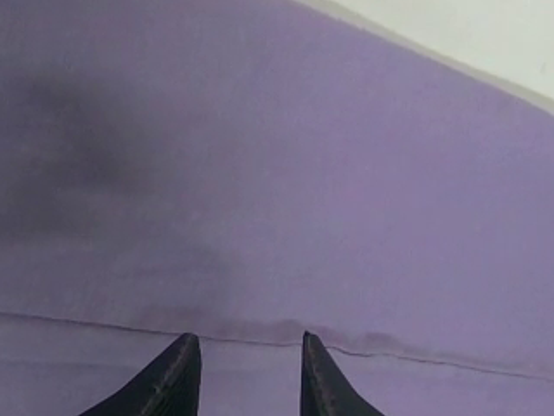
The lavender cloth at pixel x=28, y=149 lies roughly 6.7 centimeters from the fingertips.
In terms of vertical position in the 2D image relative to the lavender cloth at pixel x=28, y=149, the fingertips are further down.
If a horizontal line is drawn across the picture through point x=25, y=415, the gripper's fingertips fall above it.
